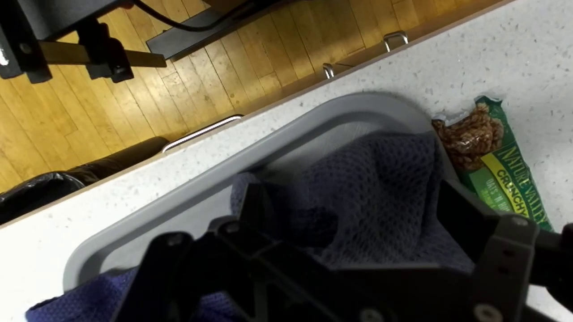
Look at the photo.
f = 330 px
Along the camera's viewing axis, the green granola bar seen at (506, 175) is 21.3 centimetres out.
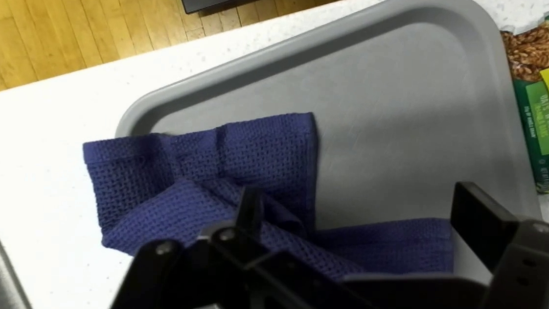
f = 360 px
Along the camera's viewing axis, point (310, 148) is 28.2 centimetres out.
